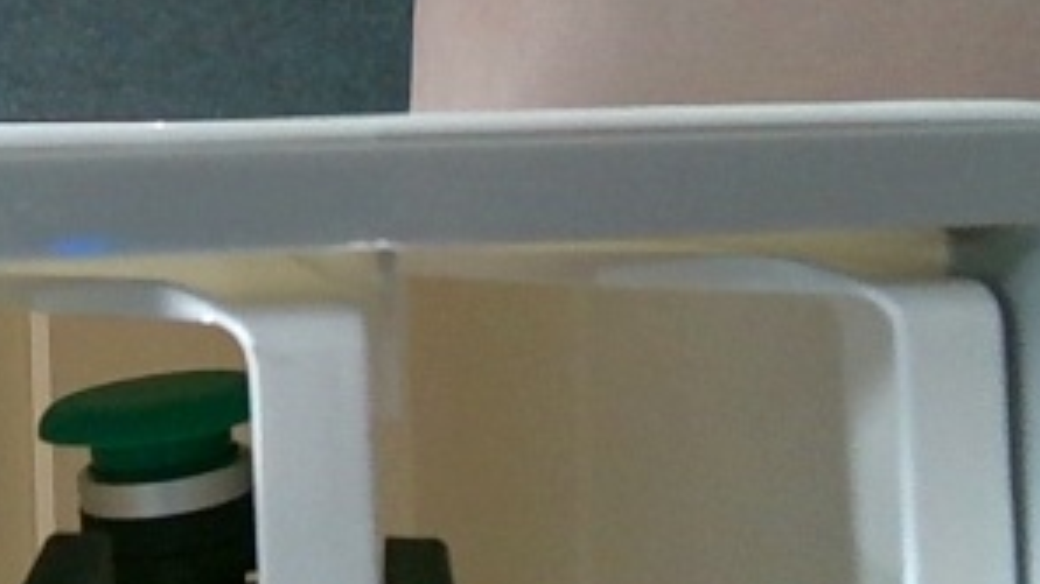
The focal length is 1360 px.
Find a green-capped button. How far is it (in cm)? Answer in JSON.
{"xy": [145, 421], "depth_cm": 20.6}
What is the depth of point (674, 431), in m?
0.208
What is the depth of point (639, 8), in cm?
31.4
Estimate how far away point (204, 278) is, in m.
0.135
